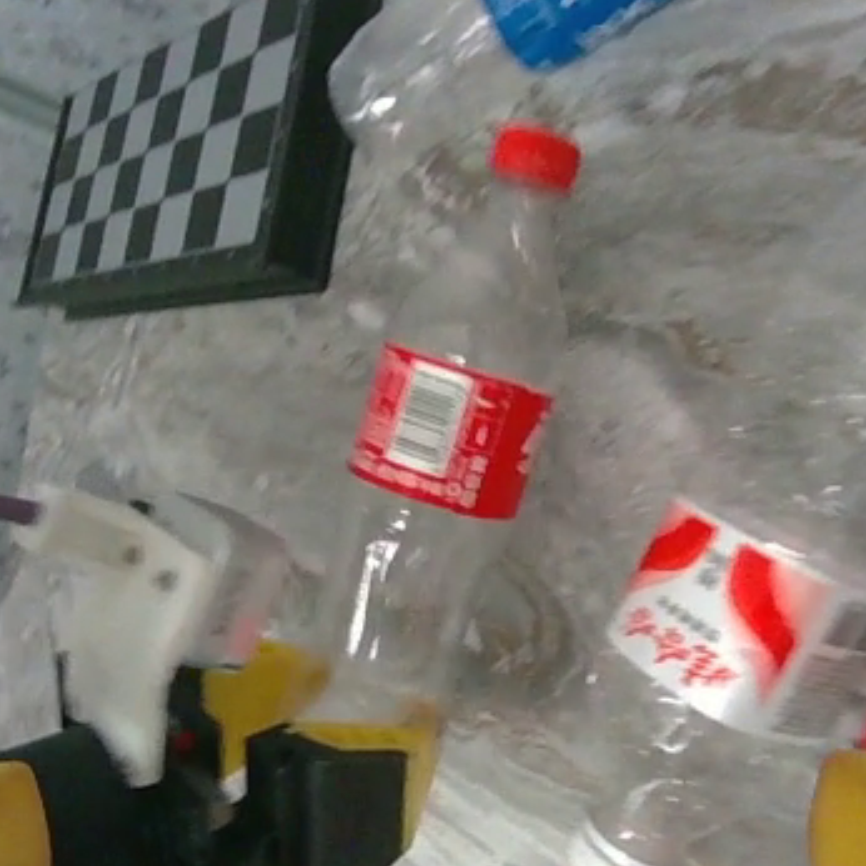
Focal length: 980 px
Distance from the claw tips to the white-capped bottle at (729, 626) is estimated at 18.8 cm.
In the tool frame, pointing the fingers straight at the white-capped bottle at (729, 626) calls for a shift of 8.3 cm right and 8.5 cm down.
